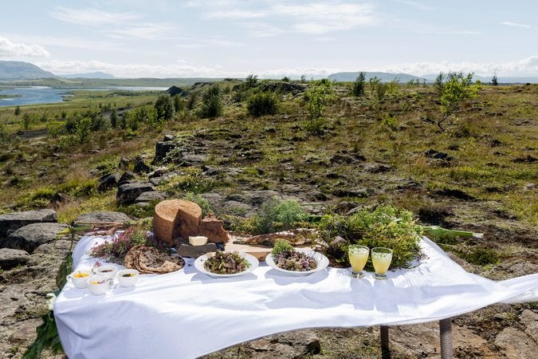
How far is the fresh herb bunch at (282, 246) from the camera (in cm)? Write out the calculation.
Opposite edges: (272, 249), (293, 249)
Physical size ≈ 18.0 cm
Size in the image = 293 − 272 = 21 px
Focal length ≈ 400 px
Distance = focal length × physical size / size in the image = 400 × 18.0 / 21 = 342.9 cm
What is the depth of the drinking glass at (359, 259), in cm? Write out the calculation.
Opposite edges: (358, 244), (358, 277)
Physical size ≈ 25.1 cm
Size in the image = 277 − 244 = 33 px
Distance = focal length × physical size / size in the image = 400 × 25.1 / 33 = 304.2 cm
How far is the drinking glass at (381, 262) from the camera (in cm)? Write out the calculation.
Opposite edges: (381, 247), (381, 278)
Physical size ≈ 23.5 cm
Size in the image = 278 − 247 = 31 px
Distance = focal length × physical size / size in the image = 400 × 23.5 / 31 = 303.2 cm
